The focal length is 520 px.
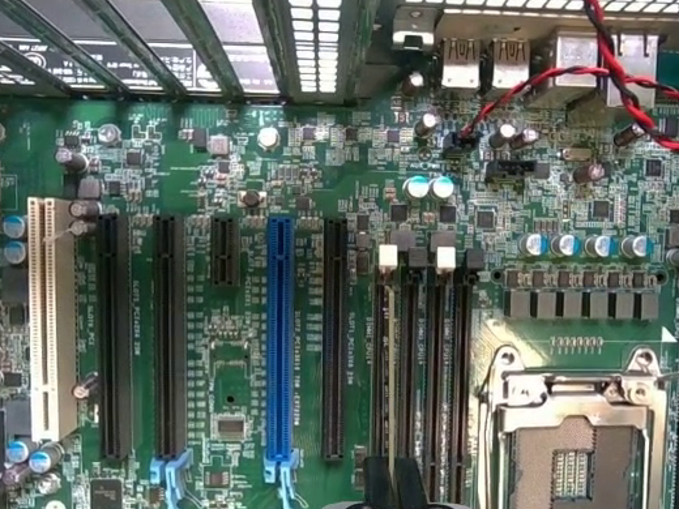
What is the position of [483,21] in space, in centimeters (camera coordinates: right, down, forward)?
(4.7, -7.5, 16.8)

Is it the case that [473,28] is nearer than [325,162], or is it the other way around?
[473,28]

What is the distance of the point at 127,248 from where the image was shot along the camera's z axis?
0.194m

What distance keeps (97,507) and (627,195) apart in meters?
0.241

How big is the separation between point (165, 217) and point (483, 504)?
6.50 inches

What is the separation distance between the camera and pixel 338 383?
0.643 ft

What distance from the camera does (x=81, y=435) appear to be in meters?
0.195

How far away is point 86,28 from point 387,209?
13.1cm

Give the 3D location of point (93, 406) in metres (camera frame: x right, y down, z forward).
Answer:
(-0.094, 0.058, 0.195)

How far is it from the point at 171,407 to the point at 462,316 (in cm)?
11.6

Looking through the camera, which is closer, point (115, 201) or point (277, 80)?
point (277, 80)

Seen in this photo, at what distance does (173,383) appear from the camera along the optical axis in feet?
0.635

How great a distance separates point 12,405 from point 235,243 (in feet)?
0.344

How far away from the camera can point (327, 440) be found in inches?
7.64

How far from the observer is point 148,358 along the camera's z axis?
196mm

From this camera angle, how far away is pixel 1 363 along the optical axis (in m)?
0.193

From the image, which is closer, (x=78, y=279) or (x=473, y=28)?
(x=473, y=28)

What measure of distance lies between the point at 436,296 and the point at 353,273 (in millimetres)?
33

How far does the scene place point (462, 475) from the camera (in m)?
0.197

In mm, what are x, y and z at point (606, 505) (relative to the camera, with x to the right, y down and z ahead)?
(108, 102, 199)

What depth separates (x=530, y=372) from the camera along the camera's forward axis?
0.199m
